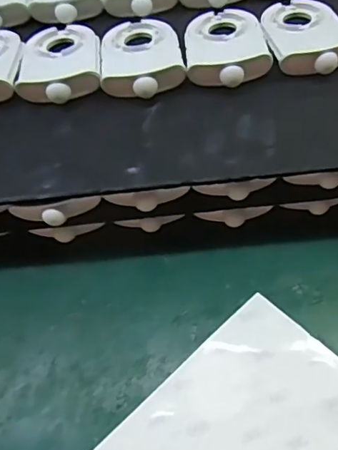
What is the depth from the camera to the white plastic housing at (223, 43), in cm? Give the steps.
Edge pixels: (185, 57), (273, 57)
Actual span across the view ≈ 6.4 cm
Apparent span = 273 - 185 = 88 px
Focal length ≈ 490 px
Depth = focal length × actual span / apparent span = 490 × 6.4 / 88 = 35.6 cm
